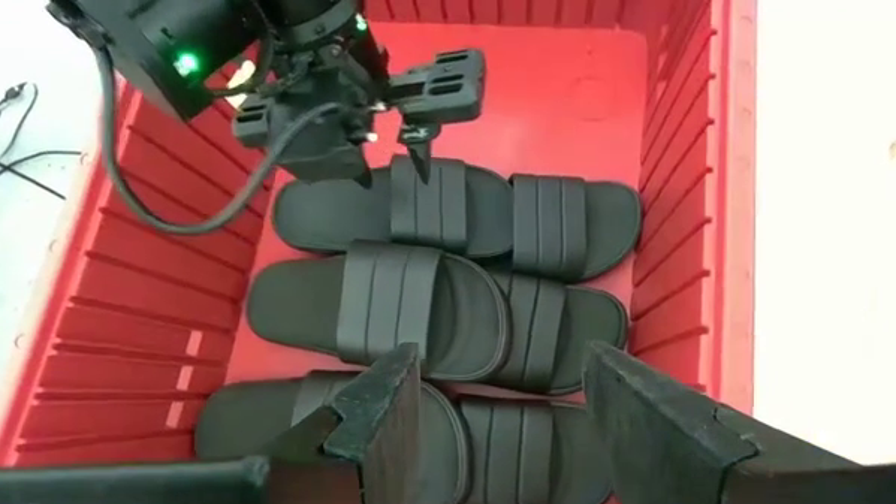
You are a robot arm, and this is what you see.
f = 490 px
[request] What's the along-axis gap between the gripper tips and the strap near x=430, y=204?
[1] 6 in [2] 13 in [3] 8 in [4] 4 in
[reply] 2
[request] The strap near x=430, y=204: left or right of the hand?
[1] right [2] left
[reply] 2
